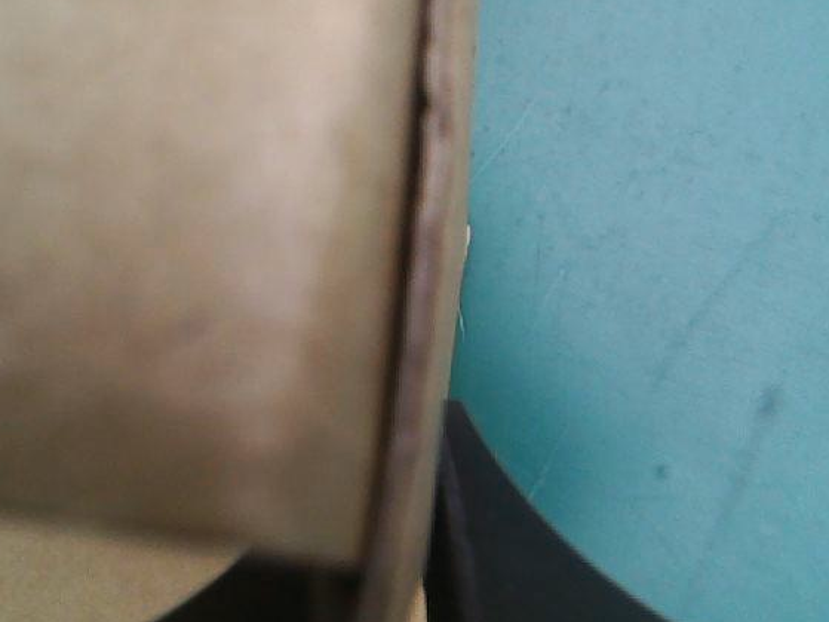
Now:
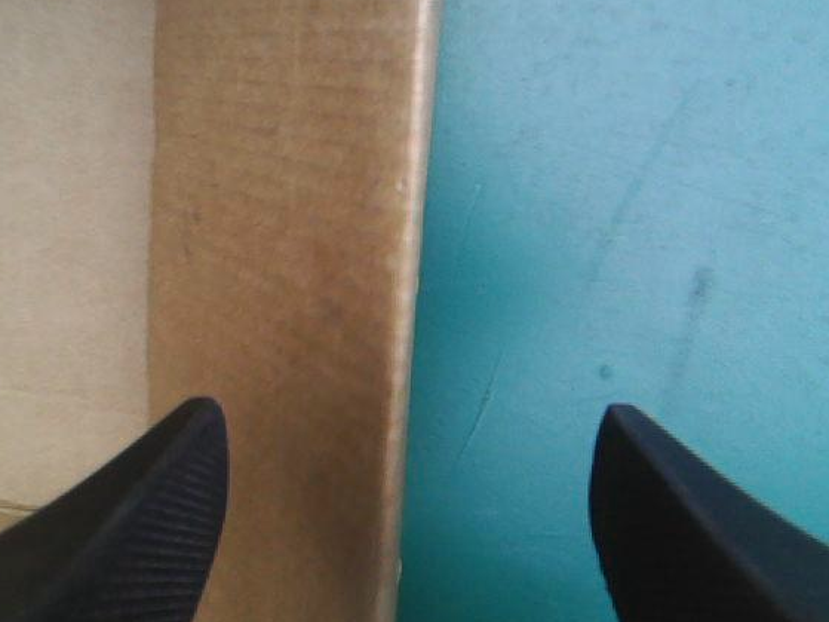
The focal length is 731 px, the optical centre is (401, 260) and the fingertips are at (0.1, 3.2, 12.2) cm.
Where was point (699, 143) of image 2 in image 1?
[781, 267]
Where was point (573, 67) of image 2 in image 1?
[667, 178]
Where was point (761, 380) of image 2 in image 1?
[824, 511]
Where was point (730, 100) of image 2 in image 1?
[816, 233]
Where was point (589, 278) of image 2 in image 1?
[658, 376]
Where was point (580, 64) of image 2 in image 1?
[675, 177]
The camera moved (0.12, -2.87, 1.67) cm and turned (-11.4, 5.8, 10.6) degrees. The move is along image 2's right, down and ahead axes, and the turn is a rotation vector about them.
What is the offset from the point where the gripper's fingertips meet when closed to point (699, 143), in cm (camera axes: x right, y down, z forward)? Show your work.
In image 1: (781, 267)
Lens distortion: small
With the camera's turn undone = (781, 267) rotated by (11.4, -5.8, -10.6) degrees = (682, 61)
Parallax in y = 61 - 143 = -82 px
Pixels from centre = 61 - 260 = -199 px
Depth = (focal length * move down - pixels from centre * move ahead) / parallax = (731 * (-2.87) - (-199) * 1.67) / (-82) = (-2097.97 - (-332.33)) / (-82) = -1765.64 / (-82) = 21.5 cm
Right of the camera = (x - centre x) * depth / focal length = (699 - 401) * 21.5 / 731 = 8.8 cm
Down from the camera = (y - centre y) * depth / focal length = (143 - 260) * 21.5 / 731 = -3.4 cm
Offset = (right, down, depth) - fingertips = (8.8, -3.4, 21.5) - (0.1, 3.2, 12.2) = (8.7, -6.6, 9.3) cm
Between the fingers? no
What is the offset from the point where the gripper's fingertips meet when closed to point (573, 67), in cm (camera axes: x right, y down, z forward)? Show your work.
In image 1: (667, 178)
Lens distortion: small
With the camera's turn undone = (667, 178) rotated by (11.4, -5.8, -10.6) degrees = (564, -12)
Parallax in y = -12 - 67 = -79 px
Pixels from centre = -12 - 260 = -272 px
Depth = (focal length * move down - pixels from centre * move ahead) / parallax = (731 * (-2.87) - (-272) * 1.67) / (-79) = (-2097.97 - (-454.24)) / (-79) = -1643.73 / (-79) = 20.8 cm
Right of the camera = (x - centre x) * depth / focal length = (573 - 401) * 20.8 / 731 = 4.9 cm
Down from the camera = (y - centre y) * depth / focal length = (67 - 260) * 20.8 / 731 = -5.5 cm
Offset = (right, down, depth) - fingertips = (4.9, -5.5, 20.8) - (0.1, 3.2, 12.2) = (4.8, -8.7, 8.6) cm
Between the fingers? no
